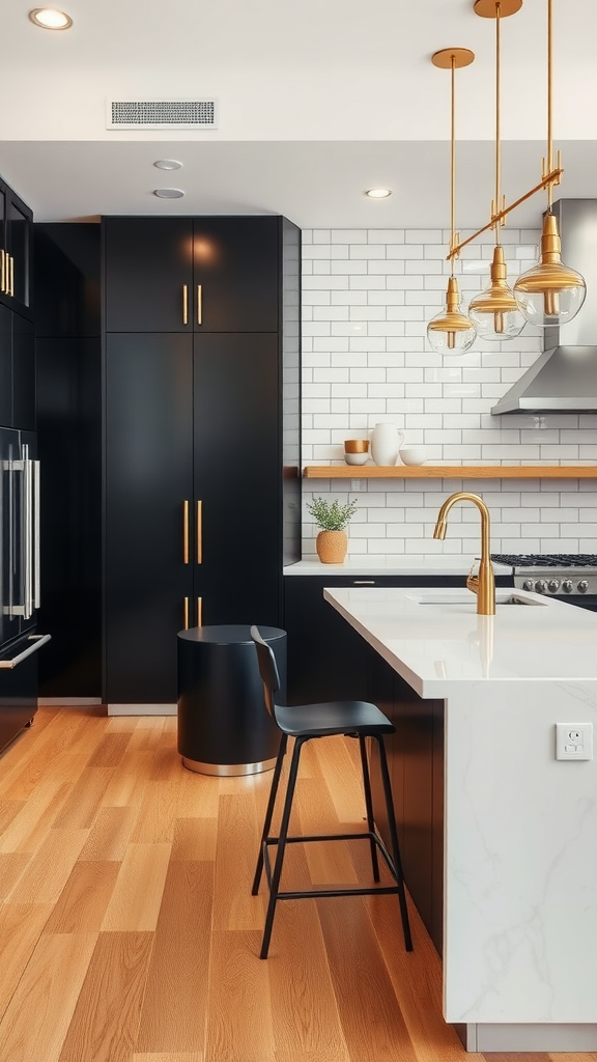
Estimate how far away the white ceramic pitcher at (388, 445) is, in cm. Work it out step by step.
Endpoints: (385, 423), (385, 467)
Actual size ~ 25.2 cm
Size in pixels = 467 - 423 = 44 px
Focal length ~ 900 px
Distance from the camera = focal length * actual size / size in pixels = 900 * 25.2 / 44 = 515.5 cm
